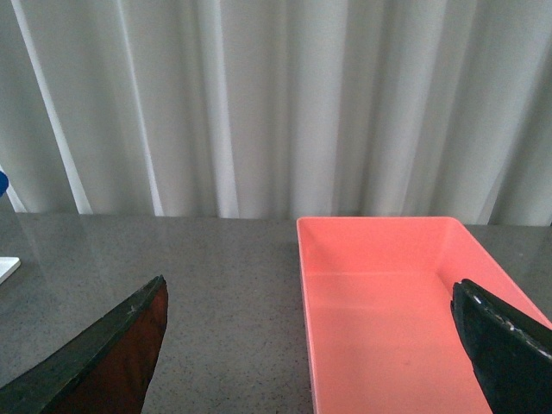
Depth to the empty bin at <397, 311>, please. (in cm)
48.4 cm

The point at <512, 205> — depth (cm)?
69.0 cm

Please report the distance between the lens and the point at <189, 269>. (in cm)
57.5 cm

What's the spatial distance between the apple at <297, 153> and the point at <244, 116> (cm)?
not visible

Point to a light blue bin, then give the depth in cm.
not in this picture

